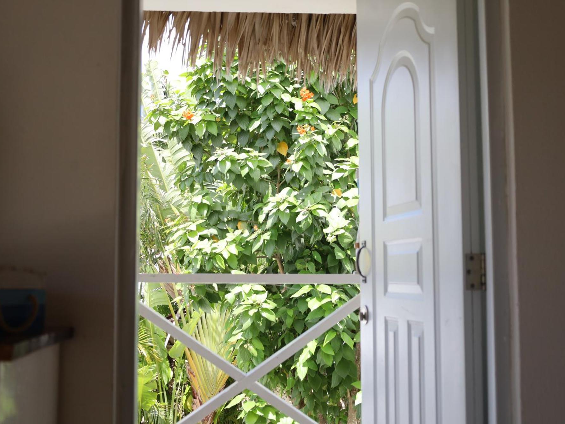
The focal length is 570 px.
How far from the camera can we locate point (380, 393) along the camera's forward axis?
80.4 inches

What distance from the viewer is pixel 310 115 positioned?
489 cm

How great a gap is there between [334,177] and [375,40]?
2.56 meters

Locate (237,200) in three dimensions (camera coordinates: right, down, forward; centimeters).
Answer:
(-40, -10, 507)

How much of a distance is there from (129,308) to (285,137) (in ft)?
13.0

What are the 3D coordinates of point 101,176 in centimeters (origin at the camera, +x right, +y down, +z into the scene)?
(-39, -8, 122)

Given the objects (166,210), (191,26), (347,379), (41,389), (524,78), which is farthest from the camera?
(166,210)

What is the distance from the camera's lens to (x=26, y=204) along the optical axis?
1208mm

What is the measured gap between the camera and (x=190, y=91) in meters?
5.36

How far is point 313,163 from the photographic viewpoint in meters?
4.79

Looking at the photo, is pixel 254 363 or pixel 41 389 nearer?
pixel 41 389

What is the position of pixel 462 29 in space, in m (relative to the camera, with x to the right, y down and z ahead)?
(0.47, -0.48, 1.50)

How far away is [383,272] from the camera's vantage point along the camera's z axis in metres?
2.01

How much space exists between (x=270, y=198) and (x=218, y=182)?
783mm

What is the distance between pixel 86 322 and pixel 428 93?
3.71ft

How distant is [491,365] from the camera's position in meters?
1.39

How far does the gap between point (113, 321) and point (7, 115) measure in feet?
1.62

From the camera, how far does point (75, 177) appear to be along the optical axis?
1.22 metres

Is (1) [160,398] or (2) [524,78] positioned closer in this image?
(2) [524,78]

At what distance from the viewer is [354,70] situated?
322 cm

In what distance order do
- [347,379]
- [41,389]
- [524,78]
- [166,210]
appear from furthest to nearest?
[166,210]
[347,379]
[524,78]
[41,389]

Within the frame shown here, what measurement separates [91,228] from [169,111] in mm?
4058
